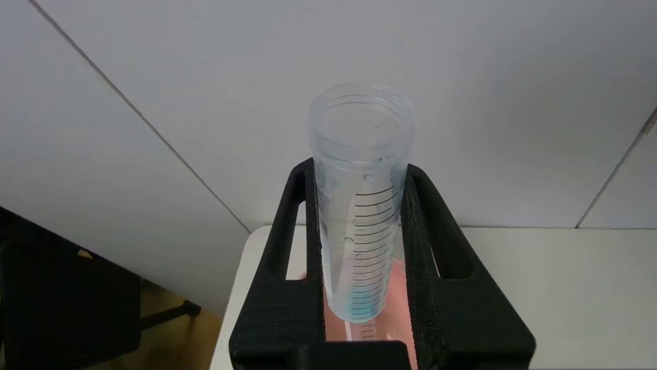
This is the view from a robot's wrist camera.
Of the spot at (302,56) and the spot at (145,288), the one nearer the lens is the spot at (302,56).
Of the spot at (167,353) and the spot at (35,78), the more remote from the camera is the spot at (167,353).
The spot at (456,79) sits 23.5 cm from the camera.
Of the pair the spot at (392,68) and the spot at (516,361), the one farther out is the spot at (392,68).
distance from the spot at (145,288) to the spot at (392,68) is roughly 139.5 cm
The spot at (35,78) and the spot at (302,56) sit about 23.1 cm from each other.
